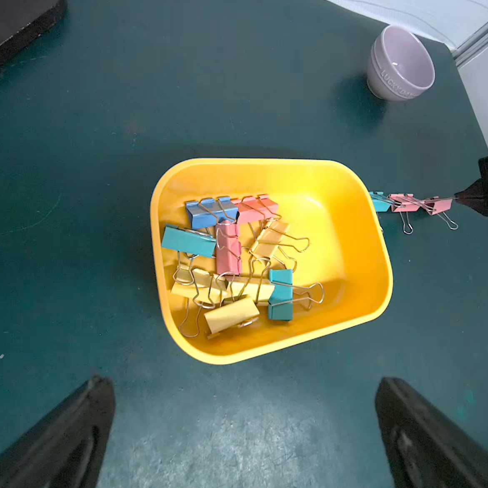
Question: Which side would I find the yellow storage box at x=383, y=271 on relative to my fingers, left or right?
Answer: Right.

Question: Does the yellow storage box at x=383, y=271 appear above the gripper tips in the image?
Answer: Yes.

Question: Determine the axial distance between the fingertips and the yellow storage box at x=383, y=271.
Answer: 19 centimetres.

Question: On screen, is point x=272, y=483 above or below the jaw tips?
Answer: Below.

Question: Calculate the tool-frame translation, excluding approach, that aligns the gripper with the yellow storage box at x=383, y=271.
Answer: 15 centimetres right, then 8 centimetres down.

